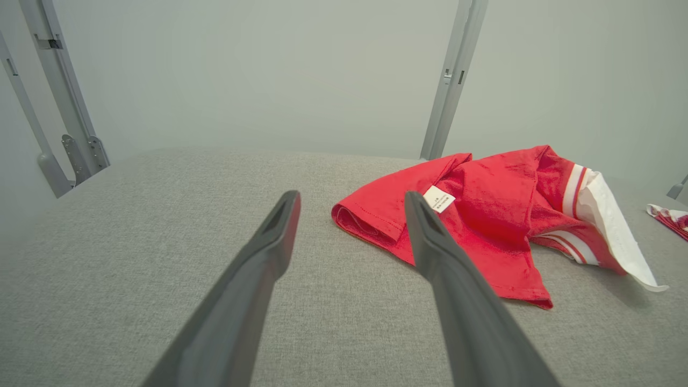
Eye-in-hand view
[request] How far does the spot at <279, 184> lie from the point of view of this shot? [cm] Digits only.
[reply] 35.6
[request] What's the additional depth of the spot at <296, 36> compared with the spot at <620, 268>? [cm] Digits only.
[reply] 38.8
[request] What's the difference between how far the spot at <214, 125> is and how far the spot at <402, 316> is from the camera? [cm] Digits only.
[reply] 52.8
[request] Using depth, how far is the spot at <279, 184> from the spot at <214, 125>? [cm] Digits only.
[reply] 50.3
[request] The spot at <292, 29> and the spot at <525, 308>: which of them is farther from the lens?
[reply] spot at <292, 29>
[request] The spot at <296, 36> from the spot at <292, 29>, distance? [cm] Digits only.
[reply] 1.7
